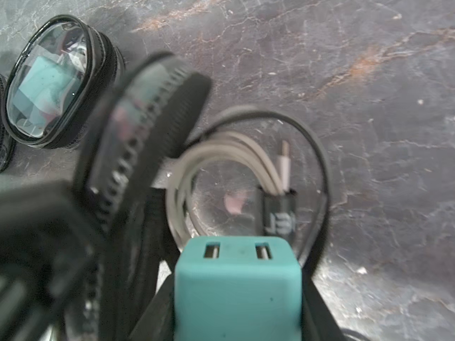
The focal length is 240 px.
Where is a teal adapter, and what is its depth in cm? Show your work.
Position in the image: (238, 275)
Edges: (174, 306), (301, 306)
Span in pixels = 301 - 174 = 127 px
True span ≈ 4.1 cm
Depth = focal length * true span / span in pixels = 240 * 4.1 / 127 = 7.7 cm
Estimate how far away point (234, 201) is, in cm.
16.7
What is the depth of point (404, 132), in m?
0.135
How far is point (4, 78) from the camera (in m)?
0.250
